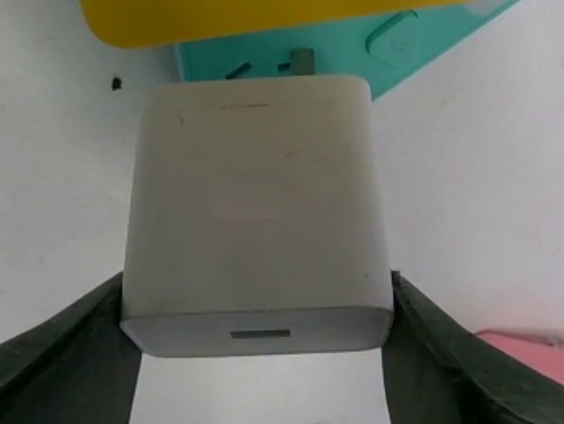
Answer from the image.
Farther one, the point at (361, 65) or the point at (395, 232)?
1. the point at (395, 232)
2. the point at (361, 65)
1
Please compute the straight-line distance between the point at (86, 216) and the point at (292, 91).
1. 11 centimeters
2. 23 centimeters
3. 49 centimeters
1
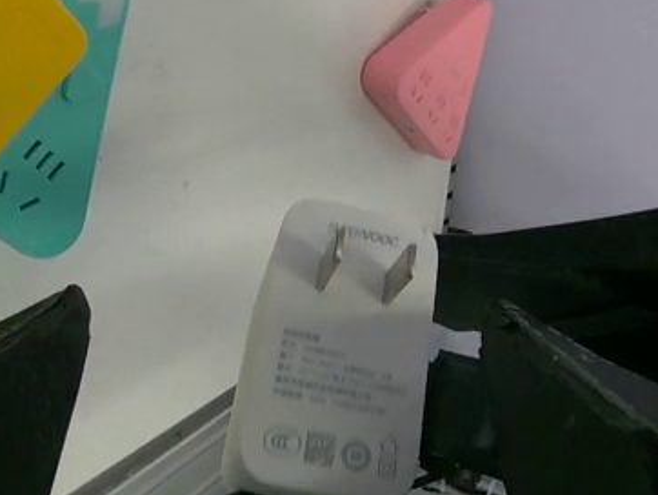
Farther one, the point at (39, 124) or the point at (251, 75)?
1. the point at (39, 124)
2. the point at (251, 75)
2
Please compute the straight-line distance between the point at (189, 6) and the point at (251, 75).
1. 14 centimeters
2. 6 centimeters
2
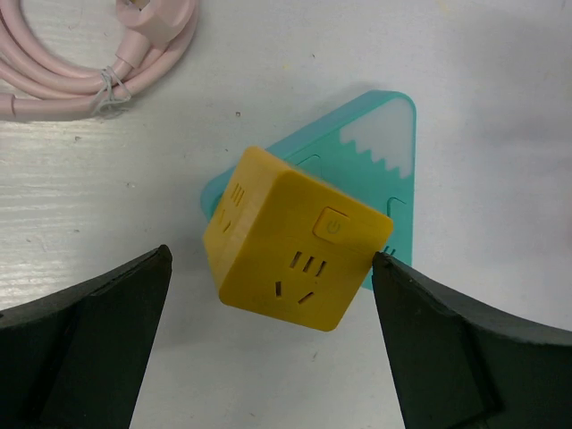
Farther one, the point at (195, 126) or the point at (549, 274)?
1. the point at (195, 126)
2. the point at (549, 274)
2
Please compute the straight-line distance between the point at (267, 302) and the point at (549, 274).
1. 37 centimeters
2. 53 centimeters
1
